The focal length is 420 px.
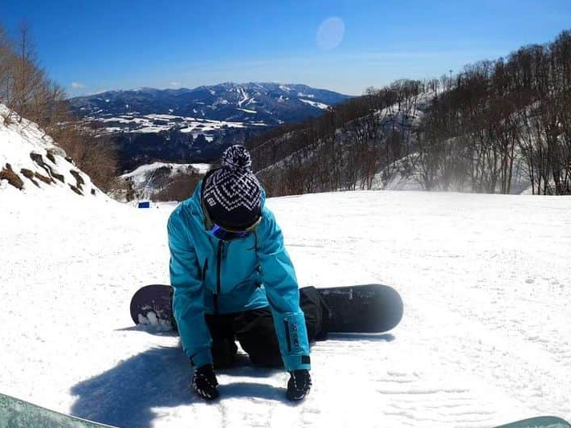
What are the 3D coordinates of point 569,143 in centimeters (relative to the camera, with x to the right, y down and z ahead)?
(1672, -431, 2665)

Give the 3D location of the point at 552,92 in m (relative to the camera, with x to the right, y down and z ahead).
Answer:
(18.69, -8.71, 31.45)

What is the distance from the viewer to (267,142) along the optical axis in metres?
76.5

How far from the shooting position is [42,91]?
19.7 meters

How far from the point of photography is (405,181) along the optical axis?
4292cm

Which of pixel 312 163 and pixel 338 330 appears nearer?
pixel 338 330

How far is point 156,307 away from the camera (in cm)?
310

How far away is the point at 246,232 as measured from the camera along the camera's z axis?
6.61 feet

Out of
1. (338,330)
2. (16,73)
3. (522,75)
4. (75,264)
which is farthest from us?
(522,75)

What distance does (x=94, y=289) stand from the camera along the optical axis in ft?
12.8

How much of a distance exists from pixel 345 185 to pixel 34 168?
39505mm

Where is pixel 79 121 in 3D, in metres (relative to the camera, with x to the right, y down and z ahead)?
(-13.28, -5.95, 25.36)

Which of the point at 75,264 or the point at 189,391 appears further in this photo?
the point at 75,264

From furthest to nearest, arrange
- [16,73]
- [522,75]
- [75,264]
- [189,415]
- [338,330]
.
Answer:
[522,75], [16,73], [75,264], [338,330], [189,415]

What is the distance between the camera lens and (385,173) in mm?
47381

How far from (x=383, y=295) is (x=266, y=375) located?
3.47ft

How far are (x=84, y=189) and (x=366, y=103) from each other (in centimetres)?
6436

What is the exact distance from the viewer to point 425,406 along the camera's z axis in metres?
2.22

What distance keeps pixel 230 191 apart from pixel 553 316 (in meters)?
2.89

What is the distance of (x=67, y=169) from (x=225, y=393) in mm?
13443

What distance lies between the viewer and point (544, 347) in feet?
9.64

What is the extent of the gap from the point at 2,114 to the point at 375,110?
209ft

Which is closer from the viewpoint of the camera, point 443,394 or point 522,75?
point 443,394
